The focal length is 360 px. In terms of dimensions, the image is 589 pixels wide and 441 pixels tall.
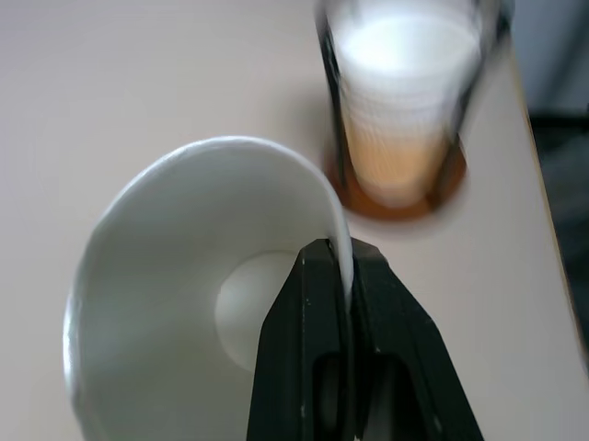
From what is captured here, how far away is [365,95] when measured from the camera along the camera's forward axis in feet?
0.586

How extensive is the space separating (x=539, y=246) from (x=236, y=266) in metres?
0.201

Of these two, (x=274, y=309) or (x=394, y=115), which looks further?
(x=394, y=115)

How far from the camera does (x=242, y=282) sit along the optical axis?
0.143 meters

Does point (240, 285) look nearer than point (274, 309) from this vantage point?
No

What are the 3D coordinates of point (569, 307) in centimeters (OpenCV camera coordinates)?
(16.5, 5.2, 21.5)

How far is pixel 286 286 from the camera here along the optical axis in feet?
0.230

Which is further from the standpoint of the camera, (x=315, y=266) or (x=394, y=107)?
(x=394, y=107)

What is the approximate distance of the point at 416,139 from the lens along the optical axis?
19.2 cm

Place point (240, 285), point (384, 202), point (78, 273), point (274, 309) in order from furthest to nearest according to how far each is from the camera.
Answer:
point (384, 202), point (240, 285), point (78, 273), point (274, 309)

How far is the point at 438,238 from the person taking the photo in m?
0.239

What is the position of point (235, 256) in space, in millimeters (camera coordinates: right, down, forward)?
(-23, 14, 141)

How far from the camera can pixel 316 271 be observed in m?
0.070

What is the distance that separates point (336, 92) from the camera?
0.198 metres

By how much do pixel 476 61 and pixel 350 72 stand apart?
0.057m

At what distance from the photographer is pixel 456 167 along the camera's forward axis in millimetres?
251

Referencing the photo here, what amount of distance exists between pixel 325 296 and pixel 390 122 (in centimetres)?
14.3

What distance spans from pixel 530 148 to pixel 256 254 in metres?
0.228

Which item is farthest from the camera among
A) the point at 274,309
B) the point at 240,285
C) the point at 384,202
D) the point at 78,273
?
the point at 384,202

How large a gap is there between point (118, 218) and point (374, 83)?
5.22 inches

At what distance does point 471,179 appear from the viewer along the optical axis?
0.254 metres

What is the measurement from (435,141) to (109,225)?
169 millimetres

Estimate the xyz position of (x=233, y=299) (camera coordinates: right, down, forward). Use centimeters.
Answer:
(-2.3, 3.0, 14.1)
